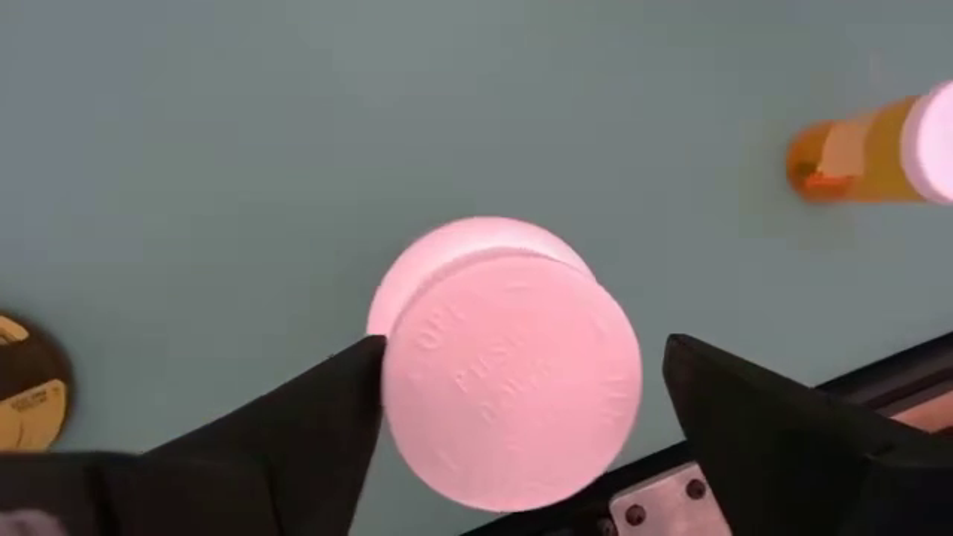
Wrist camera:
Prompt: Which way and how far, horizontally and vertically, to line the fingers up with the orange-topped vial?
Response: Right 14.5 cm, then up 3.2 cm.

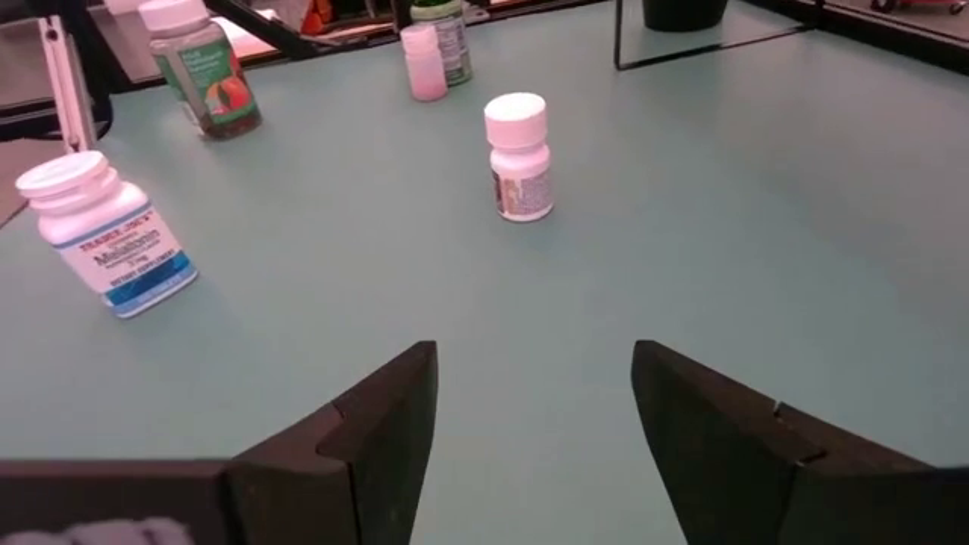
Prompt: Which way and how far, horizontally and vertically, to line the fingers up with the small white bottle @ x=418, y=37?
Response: Left 7.2 cm, then up 10.1 cm.

